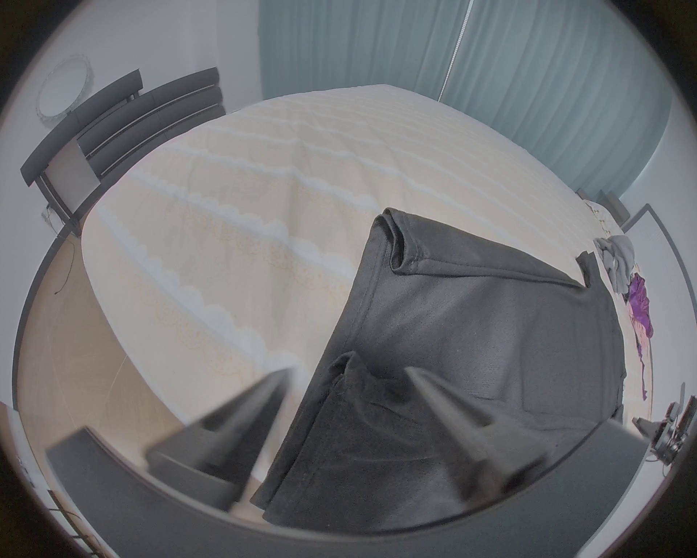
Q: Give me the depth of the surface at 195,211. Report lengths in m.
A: Somewhere near 0.143 m.
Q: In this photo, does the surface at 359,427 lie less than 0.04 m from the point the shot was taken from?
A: no
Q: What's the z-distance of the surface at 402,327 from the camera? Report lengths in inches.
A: Maybe 4.6 in.
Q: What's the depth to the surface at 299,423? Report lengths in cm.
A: That's 8.6 cm.
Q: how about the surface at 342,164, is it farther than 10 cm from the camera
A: yes
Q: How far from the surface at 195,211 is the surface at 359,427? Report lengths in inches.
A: That's roughly 8.6 in.
